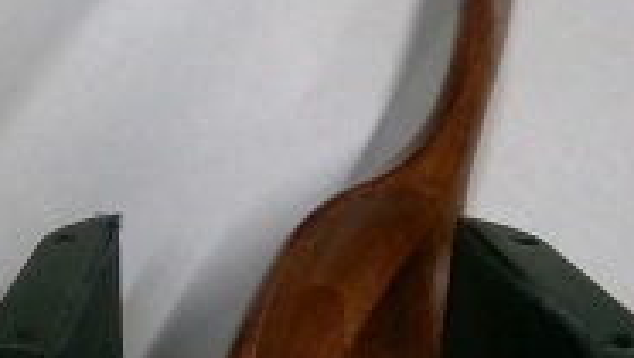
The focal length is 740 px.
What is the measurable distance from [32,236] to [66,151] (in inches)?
0.65

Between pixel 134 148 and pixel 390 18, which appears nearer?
pixel 134 148

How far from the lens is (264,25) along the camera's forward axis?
0.465 ft

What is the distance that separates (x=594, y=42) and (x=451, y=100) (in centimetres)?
5.0

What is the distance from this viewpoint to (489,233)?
0.297ft

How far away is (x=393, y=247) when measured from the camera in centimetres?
9.4

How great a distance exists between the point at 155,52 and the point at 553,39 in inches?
3.09

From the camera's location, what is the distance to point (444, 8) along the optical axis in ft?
0.503

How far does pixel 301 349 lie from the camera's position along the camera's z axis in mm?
78

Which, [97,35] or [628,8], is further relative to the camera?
[628,8]

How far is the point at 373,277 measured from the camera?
0.295ft

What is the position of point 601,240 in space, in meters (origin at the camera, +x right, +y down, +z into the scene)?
(0.048, 0.011, 0.134)

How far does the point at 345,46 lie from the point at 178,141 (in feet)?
0.126

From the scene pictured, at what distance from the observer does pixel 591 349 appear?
0.217 ft

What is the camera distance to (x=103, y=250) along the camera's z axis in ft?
0.279

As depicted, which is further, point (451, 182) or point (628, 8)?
point (628, 8)

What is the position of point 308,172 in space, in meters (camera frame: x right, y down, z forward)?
(-0.002, -0.001, 0.128)

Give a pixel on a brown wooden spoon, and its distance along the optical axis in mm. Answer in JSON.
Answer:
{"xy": [352, 346], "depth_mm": 85}
